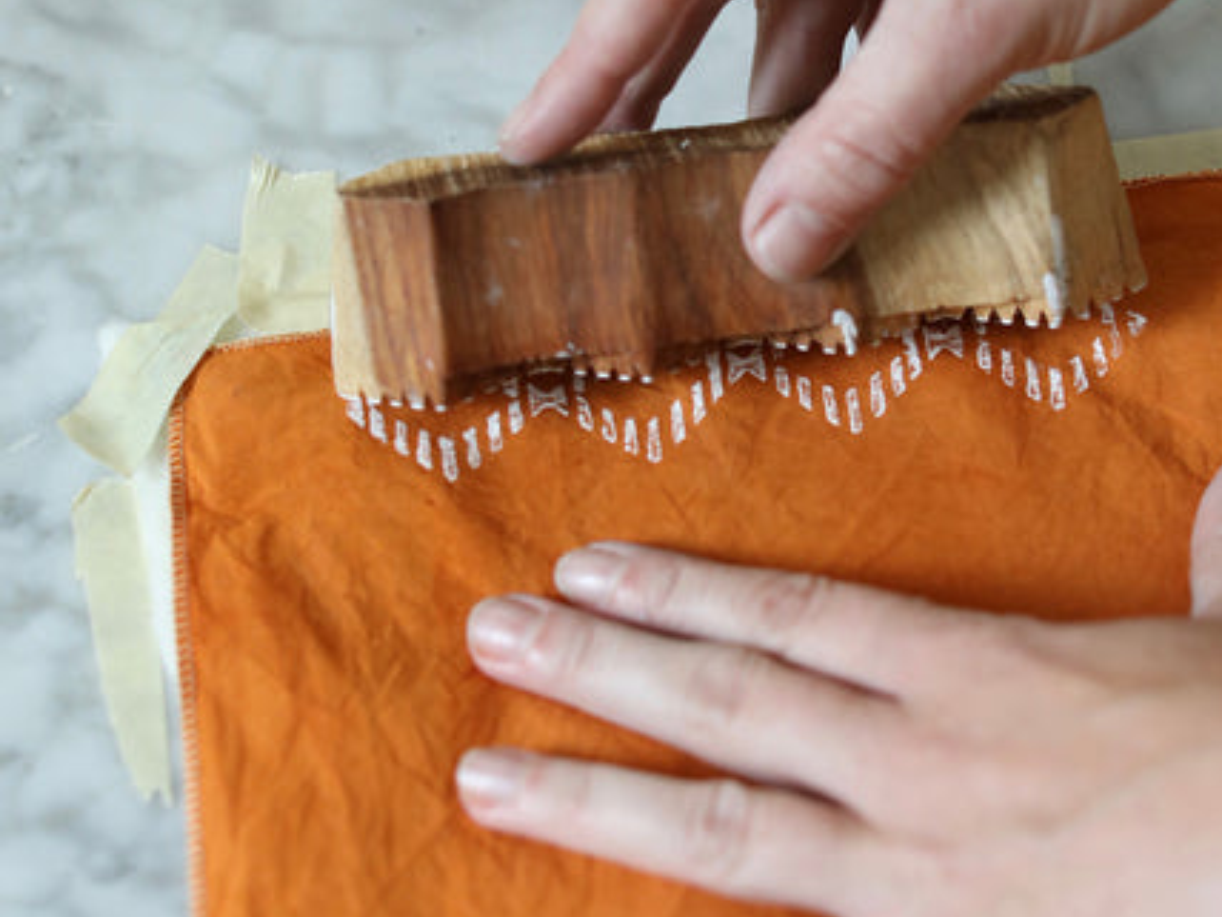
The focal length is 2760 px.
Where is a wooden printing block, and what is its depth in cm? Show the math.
Position in the image: (689, 264)
Opposite edges: (335, 292), (1123, 207)
Size in pixels = sqrt((1123 - 335)^2 + (292 - 207)^2) = 793 px
True size: about 14.9 cm
Distance from the camera = focal length * true size / size in pixels = 2760 * 14.9 / 793 = 51.9 cm
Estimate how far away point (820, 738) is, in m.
0.48
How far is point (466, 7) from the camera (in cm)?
62.2
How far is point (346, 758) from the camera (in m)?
0.49
